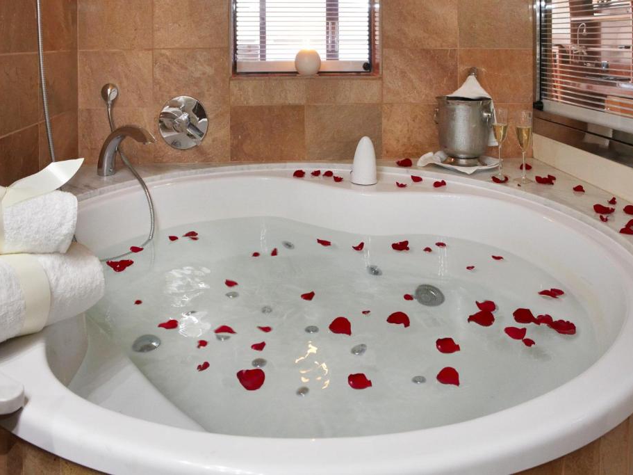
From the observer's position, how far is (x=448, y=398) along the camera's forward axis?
1343 millimetres

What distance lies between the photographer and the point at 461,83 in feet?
10.0

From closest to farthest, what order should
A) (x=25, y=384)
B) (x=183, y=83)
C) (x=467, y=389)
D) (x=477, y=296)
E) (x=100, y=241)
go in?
1. (x=25, y=384)
2. (x=467, y=389)
3. (x=477, y=296)
4. (x=100, y=241)
5. (x=183, y=83)

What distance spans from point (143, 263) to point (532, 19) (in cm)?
197

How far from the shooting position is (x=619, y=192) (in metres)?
2.36

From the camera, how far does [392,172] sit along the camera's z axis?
2.82 meters

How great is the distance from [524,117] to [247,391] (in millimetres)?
1573

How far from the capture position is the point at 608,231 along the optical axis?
192 centimetres

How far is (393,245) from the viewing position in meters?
2.23

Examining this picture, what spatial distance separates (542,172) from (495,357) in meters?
1.48

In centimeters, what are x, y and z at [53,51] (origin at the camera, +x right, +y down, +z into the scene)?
(-96, -68, 260)

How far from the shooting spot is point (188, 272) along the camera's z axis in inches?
81.2

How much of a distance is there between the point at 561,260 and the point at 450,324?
1.59ft

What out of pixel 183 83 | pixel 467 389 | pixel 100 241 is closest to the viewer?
pixel 467 389

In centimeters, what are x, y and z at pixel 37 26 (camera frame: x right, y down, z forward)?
(-92, -69, 235)

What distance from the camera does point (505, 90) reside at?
308cm

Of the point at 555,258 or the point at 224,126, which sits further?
the point at 224,126

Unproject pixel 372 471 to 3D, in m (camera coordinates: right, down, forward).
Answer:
(0.06, 0.27, 0.82)

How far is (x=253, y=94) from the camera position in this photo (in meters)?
2.98

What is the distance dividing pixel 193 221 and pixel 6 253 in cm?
143

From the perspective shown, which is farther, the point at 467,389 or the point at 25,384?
the point at 467,389

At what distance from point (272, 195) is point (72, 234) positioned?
1.50m

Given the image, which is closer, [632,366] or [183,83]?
[632,366]
